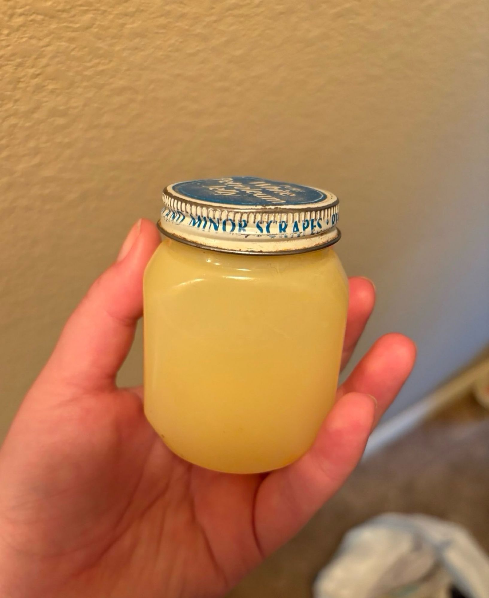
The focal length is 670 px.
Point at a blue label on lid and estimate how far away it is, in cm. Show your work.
Pixel: (248, 192)
Opposite edges: (171, 187), (325, 195)
Size in the image = sqrt((325 - 171)^2 + (195 - 187)^2) = 154 px
Real size: about 4.4 cm
Distance = focal length * real size / size in the image = 670 * 4.4 / 154 = 19.1 cm
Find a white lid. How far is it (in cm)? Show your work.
Pixel: (250, 216)
Opposite edges: (162, 210), (336, 221)
Size in the image = sqrt((336 - 162)^2 + (221 - 210)^2) = 174 px
Real size: about 4.7 cm
Distance = focal length * real size / size in the image = 670 * 4.7 / 174 = 18.1 cm
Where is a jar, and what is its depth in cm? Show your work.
Pixel: (244, 322)
Opposite edges: (232, 470), (253, 178)
Size in the image = sqrt((253 - 232)^2 + (470 - 178)^2) = 293 px
Real size: about 8.3 cm
Distance = focal length * real size / size in the image = 670 * 8.3 / 293 = 19.0 cm
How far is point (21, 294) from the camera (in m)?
0.231
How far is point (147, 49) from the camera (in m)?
0.202
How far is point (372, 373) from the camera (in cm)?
23.0
